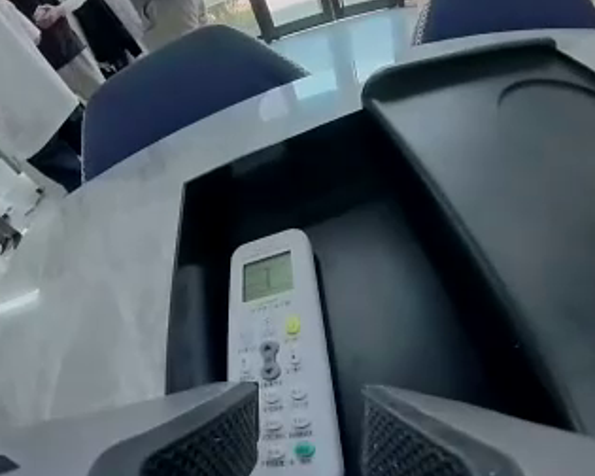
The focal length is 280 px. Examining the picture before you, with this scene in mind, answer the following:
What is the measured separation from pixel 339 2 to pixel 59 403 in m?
3.80

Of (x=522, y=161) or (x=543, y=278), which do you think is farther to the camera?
(x=522, y=161)

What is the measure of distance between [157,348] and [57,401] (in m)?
0.11

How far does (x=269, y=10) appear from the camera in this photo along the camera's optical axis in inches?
107.53

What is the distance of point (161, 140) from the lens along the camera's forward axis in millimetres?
370

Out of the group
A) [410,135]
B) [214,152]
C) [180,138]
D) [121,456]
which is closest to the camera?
[121,456]

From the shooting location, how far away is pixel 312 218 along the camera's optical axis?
189 millimetres

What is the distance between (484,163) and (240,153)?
0.742ft

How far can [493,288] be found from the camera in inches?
2.98

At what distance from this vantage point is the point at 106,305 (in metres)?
0.21

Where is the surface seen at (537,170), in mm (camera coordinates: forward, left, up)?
(90, -93, 27)

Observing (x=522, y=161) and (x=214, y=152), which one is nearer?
(x=522, y=161)

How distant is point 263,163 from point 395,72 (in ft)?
0.30

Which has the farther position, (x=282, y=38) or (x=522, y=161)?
(x=282, y=38)

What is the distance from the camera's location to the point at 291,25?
2888 mm

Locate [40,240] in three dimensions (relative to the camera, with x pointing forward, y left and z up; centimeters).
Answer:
(32.5, 36.2, -0.1)

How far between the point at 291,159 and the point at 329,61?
2671 mm

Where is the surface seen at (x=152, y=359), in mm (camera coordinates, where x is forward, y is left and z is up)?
(168, 97, -80)

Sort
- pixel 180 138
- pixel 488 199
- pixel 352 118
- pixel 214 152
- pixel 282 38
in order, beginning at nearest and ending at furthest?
pixel 488 199 < pixel 352 118 < pixel 214 152 < pixel 180 138 < pixel 282 38

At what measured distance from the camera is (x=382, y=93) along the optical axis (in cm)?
14.1

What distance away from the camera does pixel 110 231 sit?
27.4 cm

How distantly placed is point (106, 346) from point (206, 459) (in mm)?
166

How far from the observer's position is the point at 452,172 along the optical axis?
0.10 meters
